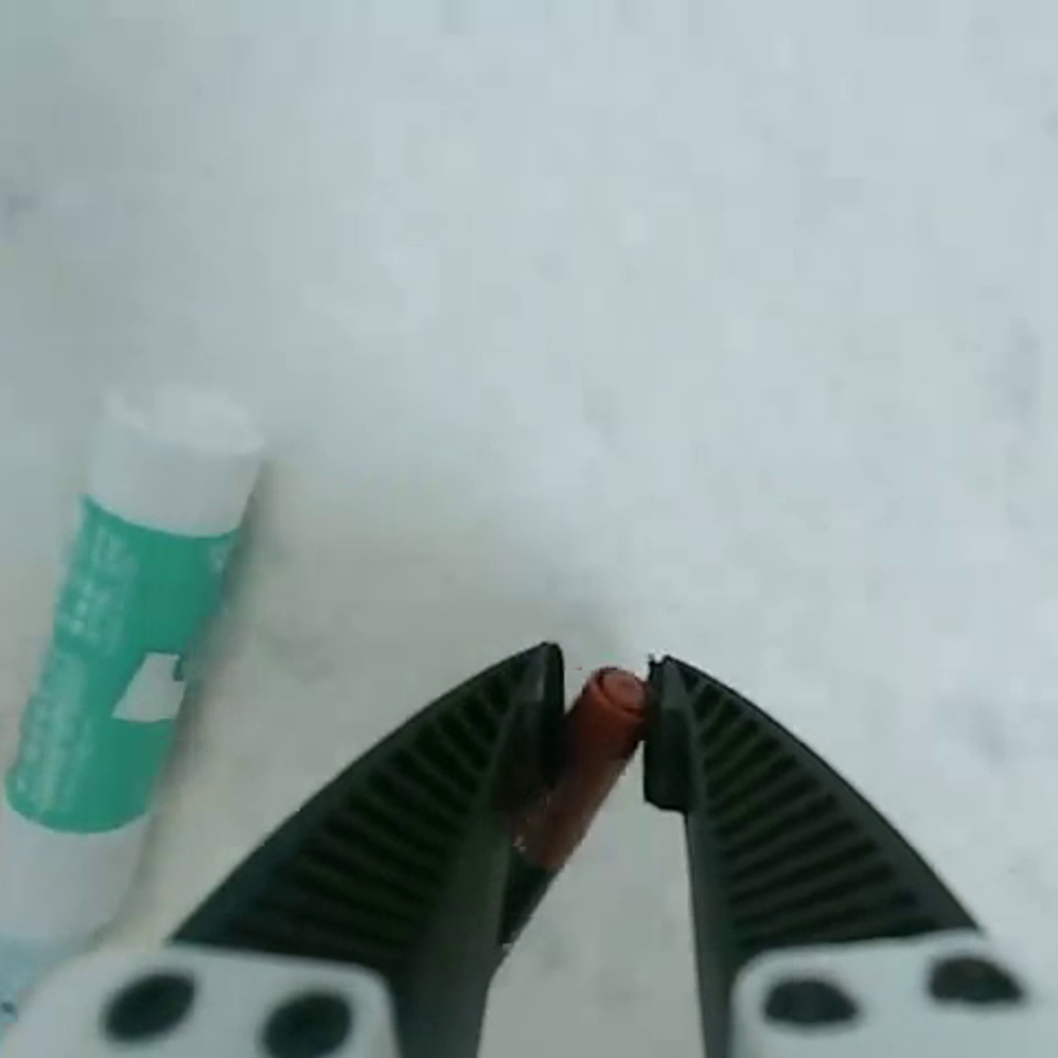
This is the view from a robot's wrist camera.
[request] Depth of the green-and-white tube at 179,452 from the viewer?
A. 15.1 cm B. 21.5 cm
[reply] A.
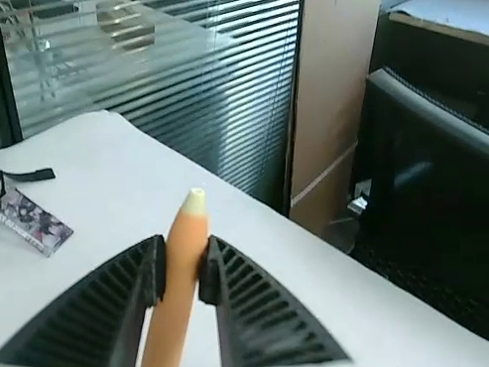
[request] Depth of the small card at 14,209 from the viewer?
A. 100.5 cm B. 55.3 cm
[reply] B.
